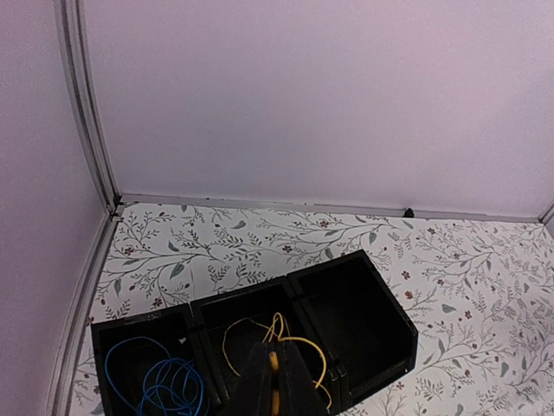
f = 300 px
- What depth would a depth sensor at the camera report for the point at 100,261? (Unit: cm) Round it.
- 43 centimeters.
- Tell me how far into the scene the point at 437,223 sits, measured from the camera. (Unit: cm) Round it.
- 57 centimeters.
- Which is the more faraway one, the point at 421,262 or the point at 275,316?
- The point at 421,262.
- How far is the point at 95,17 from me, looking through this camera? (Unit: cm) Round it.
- 30 centimeters.
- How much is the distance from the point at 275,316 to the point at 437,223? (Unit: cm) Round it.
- 42 centimeters.
